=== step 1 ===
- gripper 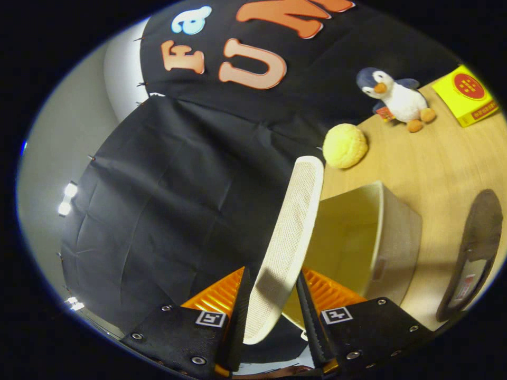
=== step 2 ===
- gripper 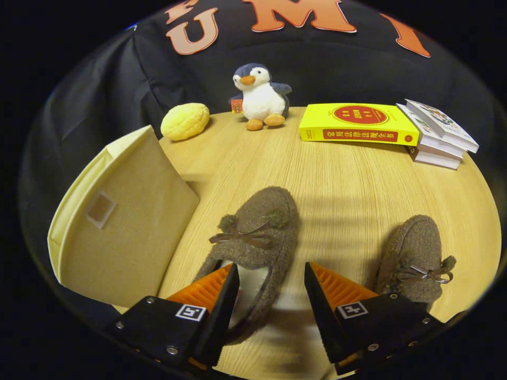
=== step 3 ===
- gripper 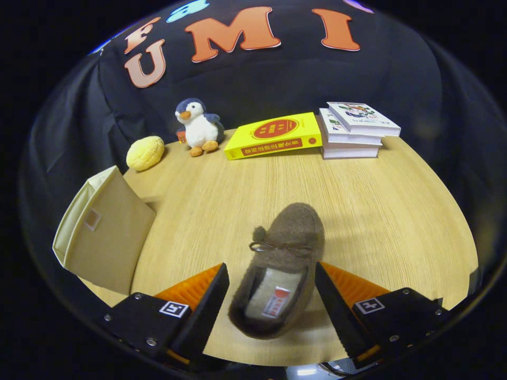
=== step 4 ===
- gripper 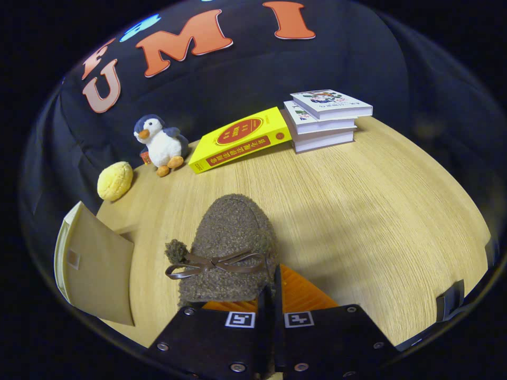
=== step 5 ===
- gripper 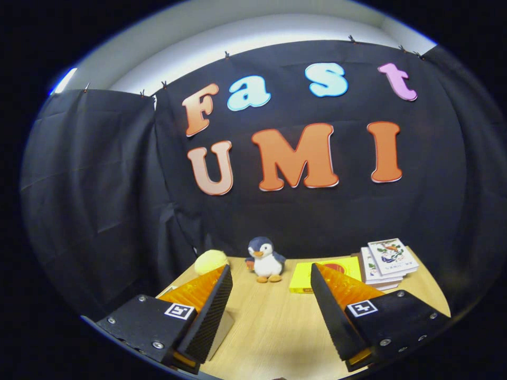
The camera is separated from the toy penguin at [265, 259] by 64 cm.
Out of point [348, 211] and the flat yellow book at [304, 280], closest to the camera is the flat yellow book at [304, 280].
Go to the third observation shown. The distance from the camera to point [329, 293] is 9 cm.
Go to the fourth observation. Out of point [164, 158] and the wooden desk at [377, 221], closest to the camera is the wooden desk at [377, 221].
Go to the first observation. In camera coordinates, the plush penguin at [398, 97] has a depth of 25 cm.
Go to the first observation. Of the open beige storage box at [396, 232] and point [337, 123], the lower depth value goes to the open beige storage box at [396, 232].
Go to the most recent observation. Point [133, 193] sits 91 cm from the camera.
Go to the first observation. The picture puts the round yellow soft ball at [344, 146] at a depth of 45 cm.
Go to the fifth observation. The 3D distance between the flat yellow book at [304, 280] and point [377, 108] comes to 87 cm.
